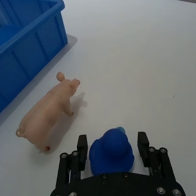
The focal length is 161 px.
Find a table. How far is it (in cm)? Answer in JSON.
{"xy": [161, 61], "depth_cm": 27.0}
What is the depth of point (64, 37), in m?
0.292
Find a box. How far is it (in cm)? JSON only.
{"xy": [22, 30], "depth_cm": 20.9}
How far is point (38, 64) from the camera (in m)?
0.257
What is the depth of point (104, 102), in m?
0.227
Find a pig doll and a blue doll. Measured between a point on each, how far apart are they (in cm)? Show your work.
Pig doll: at (45, 116), depth ≈ 16.4 cm
Blue doll: at (112, 154), depth ≈ 15.4 cm
Offset across the image ≈ 7.7 cm
Depth offset = 16.4 - 15.4 = 1.0 cm
Distance = √(offset across the image² + depth offset²) = √(7.7² + 1.0²) = 7.8 cm
